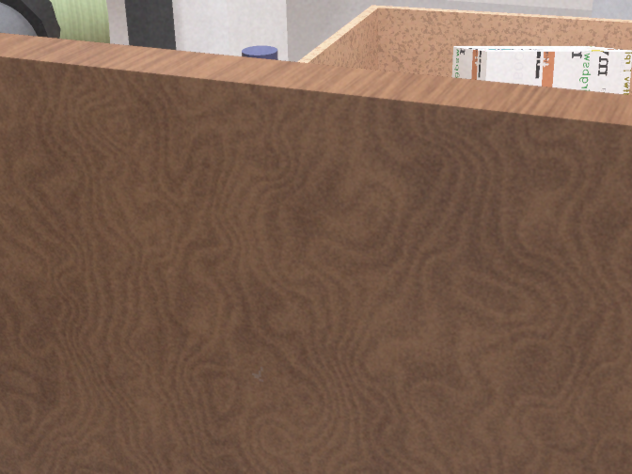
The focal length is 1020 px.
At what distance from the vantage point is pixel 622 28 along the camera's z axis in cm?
92.7

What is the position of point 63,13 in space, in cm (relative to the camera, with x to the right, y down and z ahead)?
(-17.2, -15.2, 69.4)

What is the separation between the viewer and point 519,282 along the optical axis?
0.746 feet

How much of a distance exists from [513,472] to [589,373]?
36 millimetres

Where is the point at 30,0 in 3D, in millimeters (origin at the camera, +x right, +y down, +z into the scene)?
(-186, -154, 665)

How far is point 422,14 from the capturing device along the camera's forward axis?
0.984 m

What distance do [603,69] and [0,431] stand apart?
646 mm

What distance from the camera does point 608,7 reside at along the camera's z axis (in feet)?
7.180

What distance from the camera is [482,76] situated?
32.06 inches

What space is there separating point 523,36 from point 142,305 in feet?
2.475

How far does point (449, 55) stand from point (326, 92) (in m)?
0.789

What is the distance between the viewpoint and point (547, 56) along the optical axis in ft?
2.692

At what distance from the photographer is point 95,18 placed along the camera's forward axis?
2.306 ft

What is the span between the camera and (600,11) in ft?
7.216

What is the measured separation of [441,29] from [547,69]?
186 millimetres

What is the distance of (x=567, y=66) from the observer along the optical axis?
827mm

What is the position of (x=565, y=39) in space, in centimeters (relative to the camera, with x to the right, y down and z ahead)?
(23.2, -18.4, 94.8)
